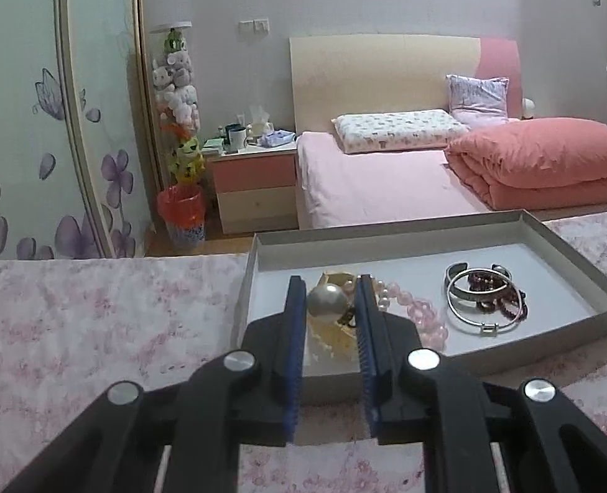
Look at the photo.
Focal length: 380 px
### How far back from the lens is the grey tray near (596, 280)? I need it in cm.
28.3 cm

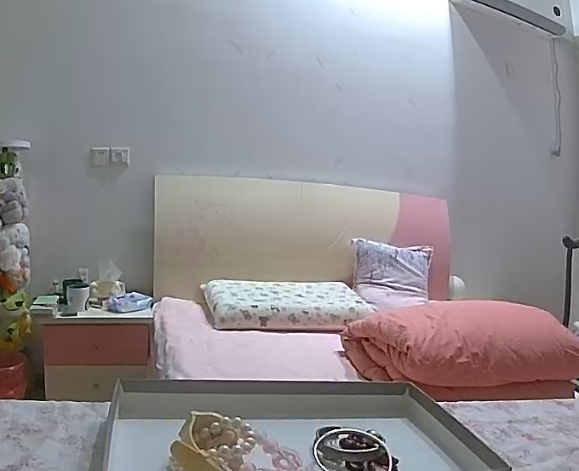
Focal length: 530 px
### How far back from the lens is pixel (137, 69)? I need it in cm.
223.1 cm

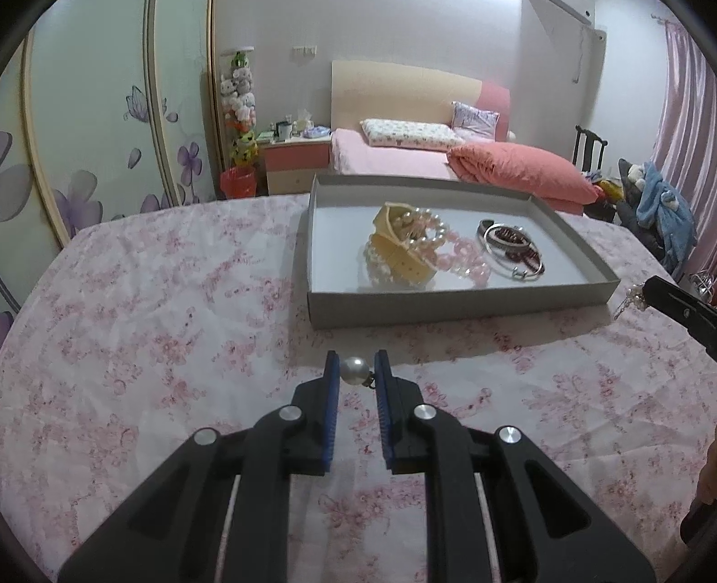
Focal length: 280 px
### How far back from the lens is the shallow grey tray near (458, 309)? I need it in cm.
19.1 cm

